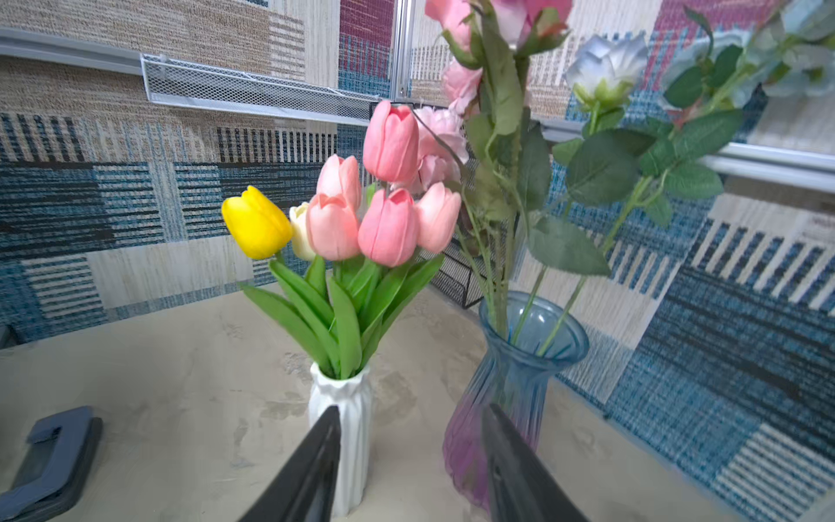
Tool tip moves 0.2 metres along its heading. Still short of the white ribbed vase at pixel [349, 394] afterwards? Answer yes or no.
no
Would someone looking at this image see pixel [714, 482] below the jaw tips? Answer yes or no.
yes
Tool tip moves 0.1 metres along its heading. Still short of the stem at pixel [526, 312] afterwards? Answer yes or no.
yes
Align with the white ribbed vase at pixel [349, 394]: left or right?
left
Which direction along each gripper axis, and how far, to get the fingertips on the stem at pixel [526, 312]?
right: 0.123 metres, down: 0.106 metres, forward: 0.202 metres
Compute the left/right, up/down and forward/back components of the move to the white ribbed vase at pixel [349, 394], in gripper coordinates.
left: 0.056 metres, down: 0.122 metres, forward: 0.114 metres
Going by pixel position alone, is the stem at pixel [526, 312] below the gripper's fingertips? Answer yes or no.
no
